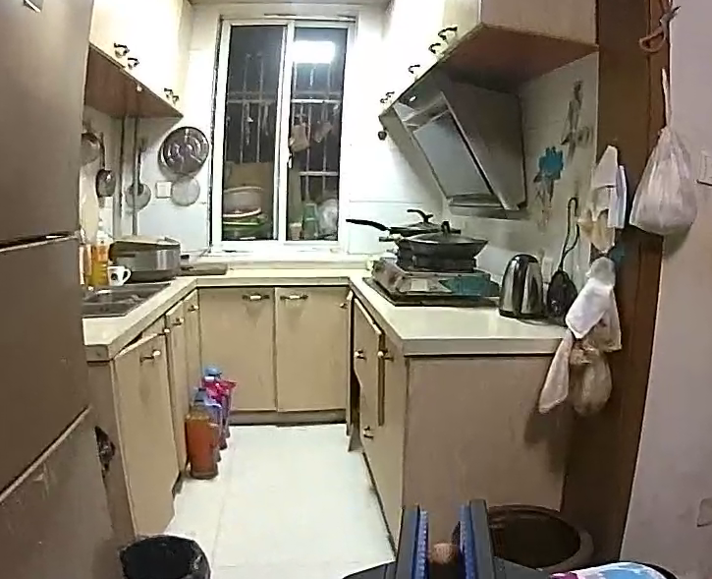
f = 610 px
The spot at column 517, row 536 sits 160.8cm from the camera.
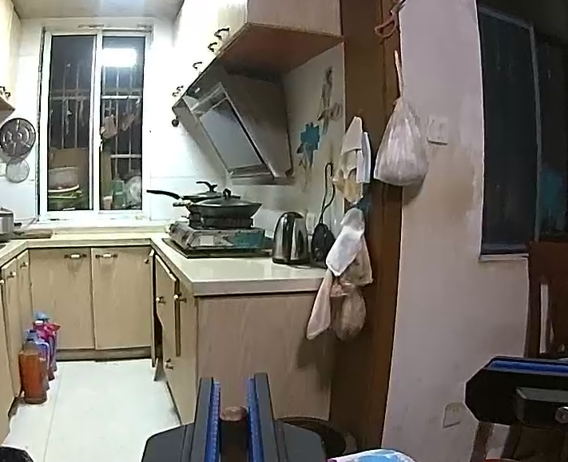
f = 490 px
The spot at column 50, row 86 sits 311.3cm from the camera.
